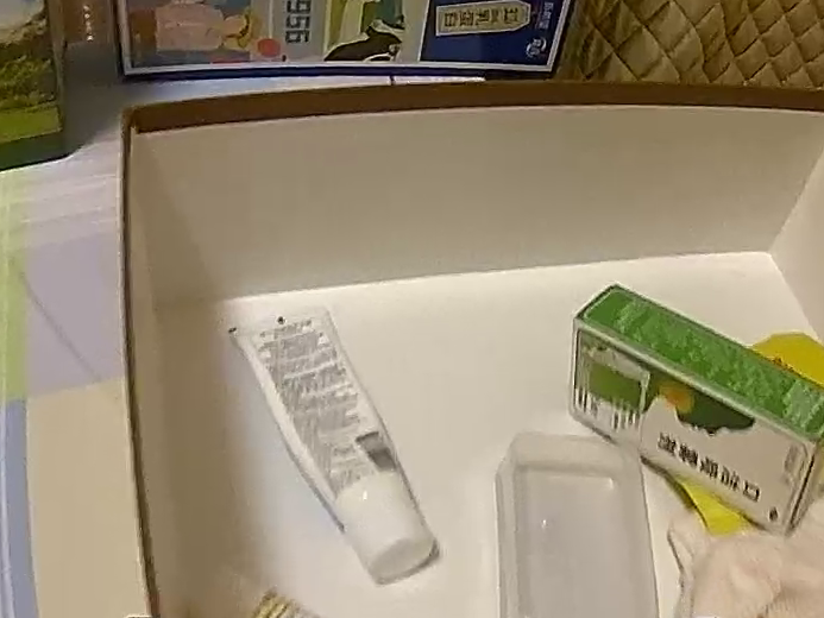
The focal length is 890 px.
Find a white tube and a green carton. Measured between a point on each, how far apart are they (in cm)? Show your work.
White tube: pixel (328, 424), depth ~ 36.5 cm
Green carton: pixel (710, 401), depth ~ 33.2 cm
Gap in the image plane ~ 15.0 cm
Depth gap = 36.5 - 33.2 = 3.3 cm
Total distance = sqrt(gap in the image plane**2 + depth gap**2) = sqrt(15.0**2 + 3.3**2) = 15.4 cm
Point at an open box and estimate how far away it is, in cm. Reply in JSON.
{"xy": [448, 199], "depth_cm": 38.9}
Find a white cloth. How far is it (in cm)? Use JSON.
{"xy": [769, 573], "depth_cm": 30.6}
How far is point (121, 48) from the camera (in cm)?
47.7
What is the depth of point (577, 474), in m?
0.38
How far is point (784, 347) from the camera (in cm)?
40.1
